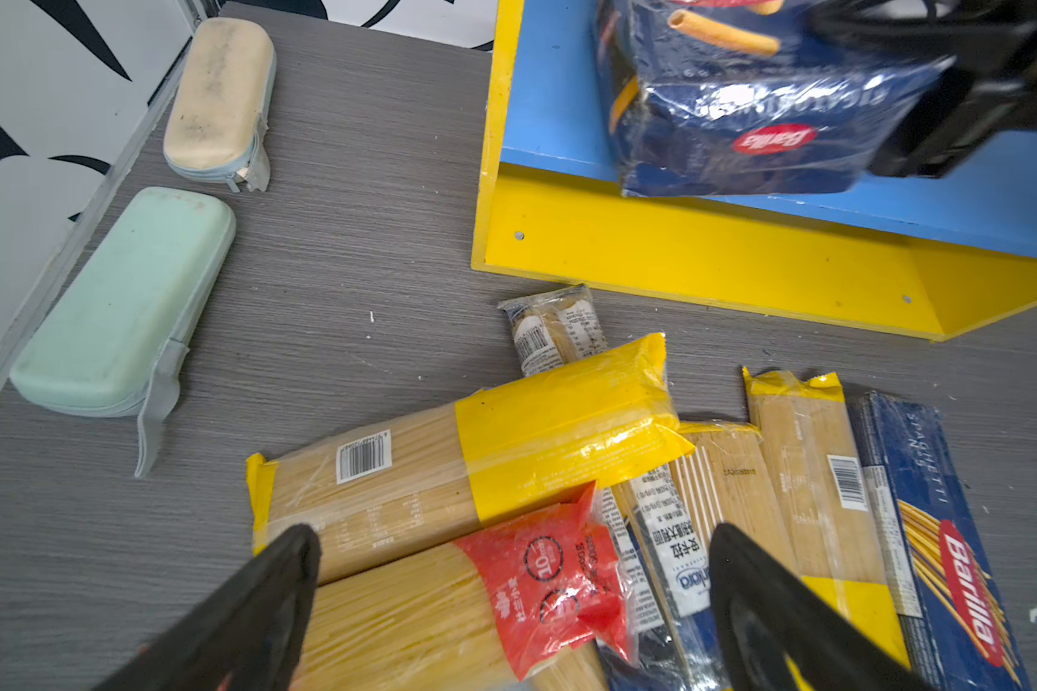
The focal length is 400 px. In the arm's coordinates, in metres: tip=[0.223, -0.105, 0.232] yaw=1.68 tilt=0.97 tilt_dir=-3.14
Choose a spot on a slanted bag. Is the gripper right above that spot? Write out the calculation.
Slanted bag: pixel (100, 360)
Spot straight below the gripper: (462, 554)
Error right in the picture ≈ -0.242 m
Error up in the picture ≈ 0.106 m
Picture right, in the arm's axes = (cos(yaw), sin(yaw)) = (cos(1.68), sin(1.68)) = (-0.109, 0.994)
Picture up, in the arm's axes = (-sin(yaw), cos(yaw)) = (-0.994, -0.109)
Move = error right × picture right + error up × picture up = -0.242 × (-0.109, 0.994) + 0.106 × (-0.994, -0.109) = (-0.079, -0.252) m
Target = tip + move = (0.223, -0.105) + (-0.079, -0.252) = (0.144, -0.357) m
Length of the move = √((-0.079)² + (-0.252)²) = 0.264 m
Lined up (within 0.02 m)? 0.264 ≥ 0.02, so no
